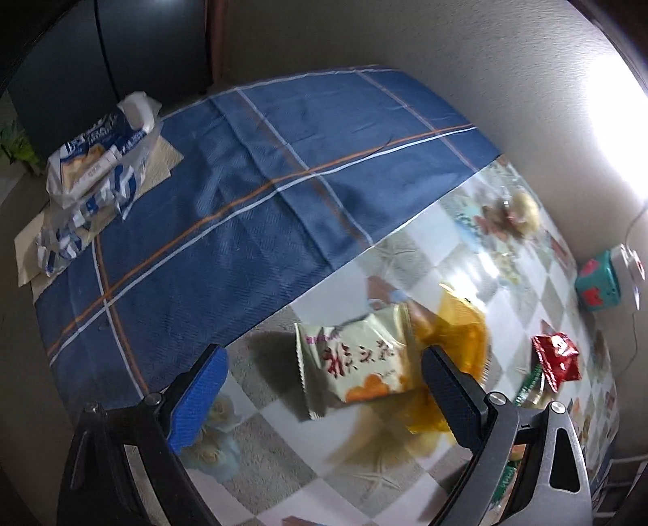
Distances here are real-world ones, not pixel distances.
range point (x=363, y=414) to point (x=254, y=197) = 18.9 centimetres
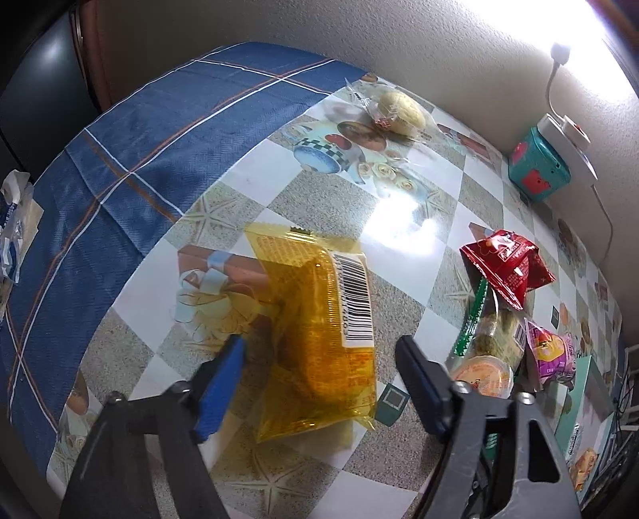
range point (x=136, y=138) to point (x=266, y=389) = 26.9 centimetres
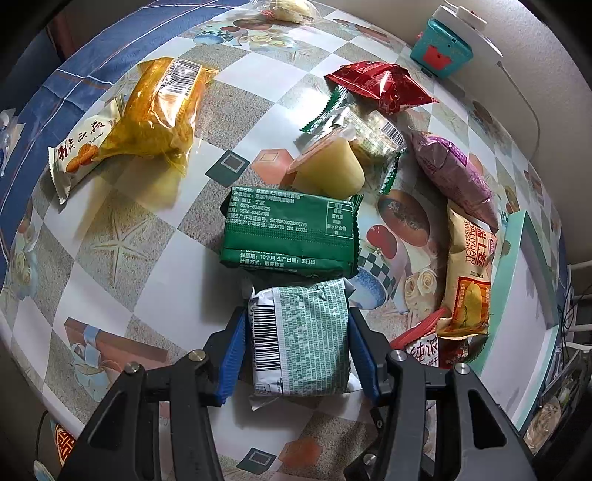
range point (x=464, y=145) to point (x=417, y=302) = 20.8 centimetres
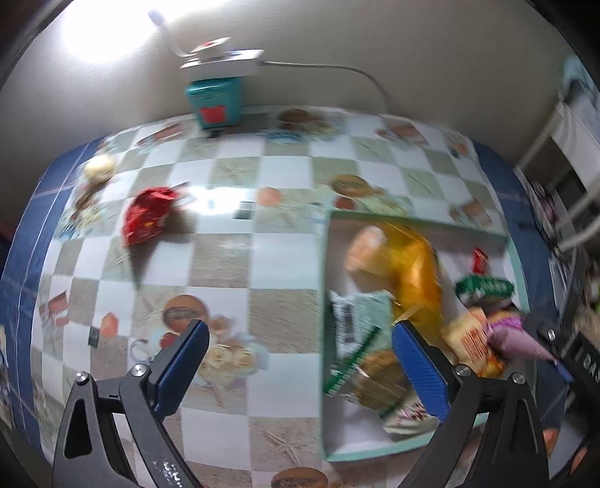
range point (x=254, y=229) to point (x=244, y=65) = 23.2 centimetres
